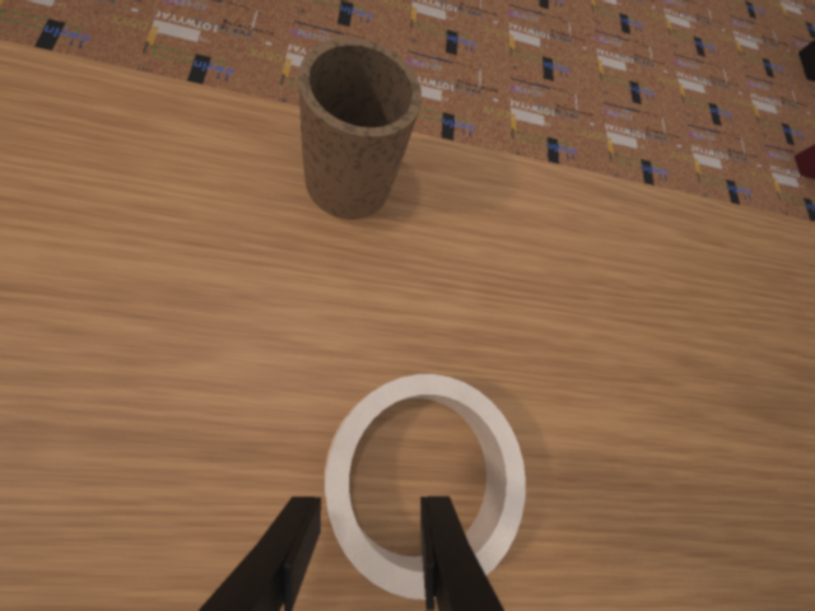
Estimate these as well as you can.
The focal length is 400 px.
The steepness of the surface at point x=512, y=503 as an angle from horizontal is 1°.
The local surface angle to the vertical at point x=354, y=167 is 1°.
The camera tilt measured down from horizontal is 68°.
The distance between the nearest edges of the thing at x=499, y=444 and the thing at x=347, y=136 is 10 cm.
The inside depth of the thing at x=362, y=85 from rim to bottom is 7 cm.
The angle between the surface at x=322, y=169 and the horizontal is 89°.
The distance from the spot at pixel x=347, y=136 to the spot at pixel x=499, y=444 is 16 cm.
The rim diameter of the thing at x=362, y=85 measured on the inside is 5 cm.
